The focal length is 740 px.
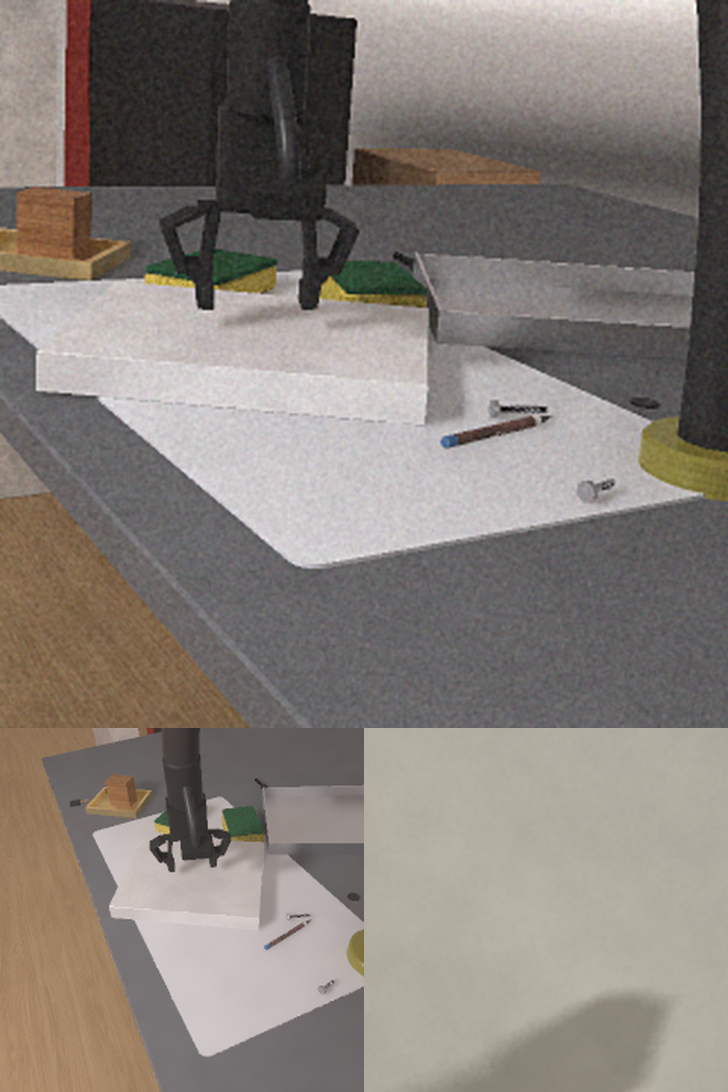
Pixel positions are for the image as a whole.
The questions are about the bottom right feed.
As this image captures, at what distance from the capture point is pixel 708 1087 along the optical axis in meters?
0.135

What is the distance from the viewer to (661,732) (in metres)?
0.099

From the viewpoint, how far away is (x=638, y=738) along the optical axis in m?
0.099

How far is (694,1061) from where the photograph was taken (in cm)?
13.1

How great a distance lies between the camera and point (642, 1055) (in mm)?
130

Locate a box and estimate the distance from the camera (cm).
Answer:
(479,819), 10.4 cm
